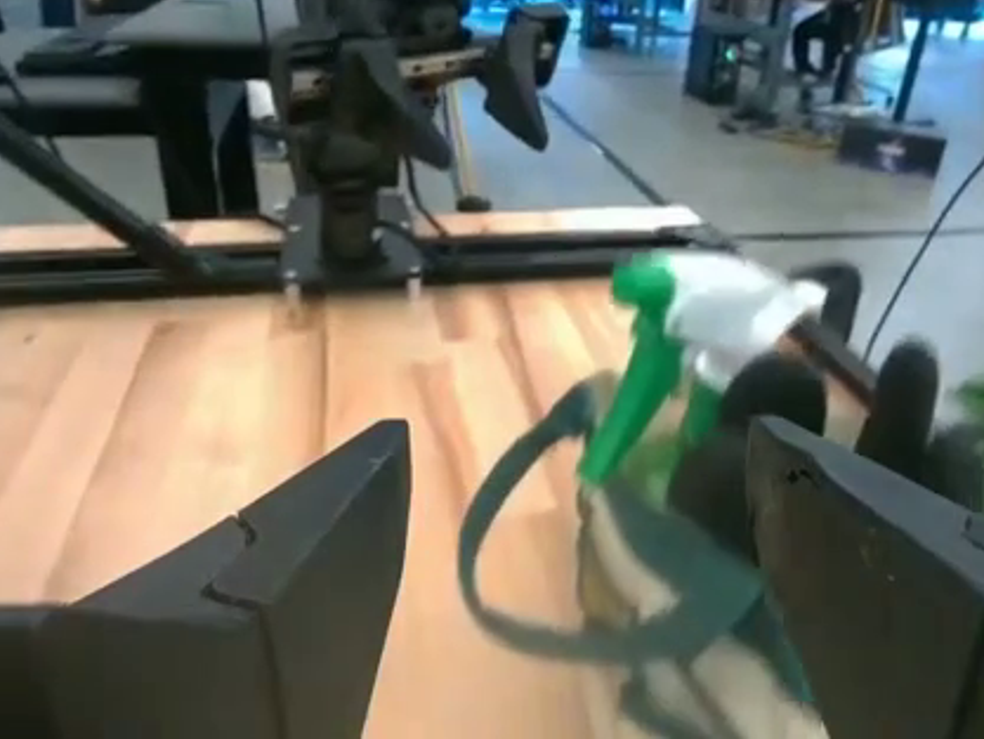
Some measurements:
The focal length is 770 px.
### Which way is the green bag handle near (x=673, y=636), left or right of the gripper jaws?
Right

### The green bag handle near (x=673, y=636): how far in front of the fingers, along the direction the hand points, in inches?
Around 2.7 inches

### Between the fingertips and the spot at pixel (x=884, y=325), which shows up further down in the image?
The fingertips

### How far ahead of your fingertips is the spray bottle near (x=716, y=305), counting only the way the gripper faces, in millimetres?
Around 119 millimetres

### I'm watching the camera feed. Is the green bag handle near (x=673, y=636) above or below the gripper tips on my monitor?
Below

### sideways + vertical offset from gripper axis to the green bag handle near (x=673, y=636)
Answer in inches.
Right by 1.3 inches; down by 3.9 inches

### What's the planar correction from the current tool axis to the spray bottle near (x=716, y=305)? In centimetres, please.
Right by 4.9 centimetres; down by 2.1 centimetres

